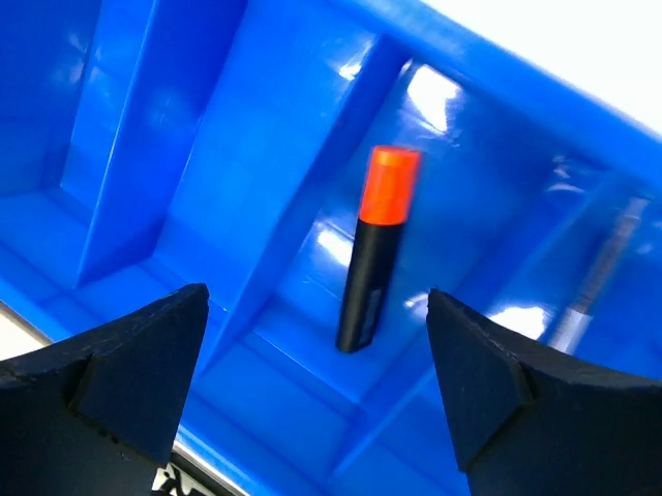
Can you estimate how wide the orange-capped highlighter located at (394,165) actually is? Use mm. 21
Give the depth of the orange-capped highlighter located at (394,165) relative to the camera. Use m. 0.180
